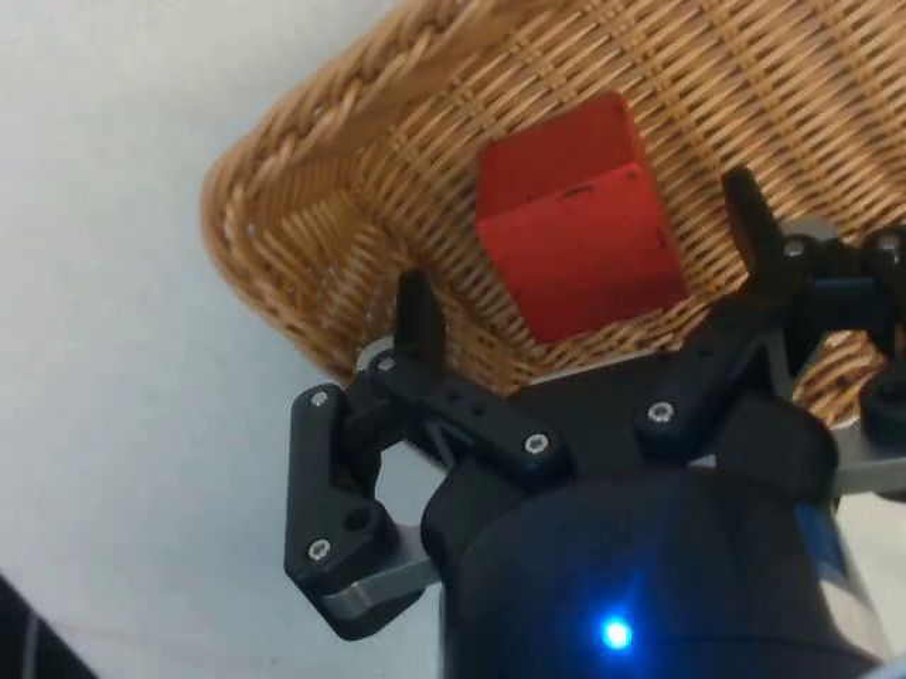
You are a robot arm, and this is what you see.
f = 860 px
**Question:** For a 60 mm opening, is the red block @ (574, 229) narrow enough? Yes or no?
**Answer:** yes

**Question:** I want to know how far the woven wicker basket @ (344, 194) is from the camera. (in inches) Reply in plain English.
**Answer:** The distance between the lens and the woven wicker basket @ (344, 194) is 11.6 in.

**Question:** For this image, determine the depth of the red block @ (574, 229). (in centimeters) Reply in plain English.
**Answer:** The camera is separated from the red block @ (574, 229) by 23.9 cm.

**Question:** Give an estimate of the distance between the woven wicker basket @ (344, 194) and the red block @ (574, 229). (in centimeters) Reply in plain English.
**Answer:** The distance from the woven wicker basket @ (344, 194) to the red block @ (574, 229) is 9.2 cm.

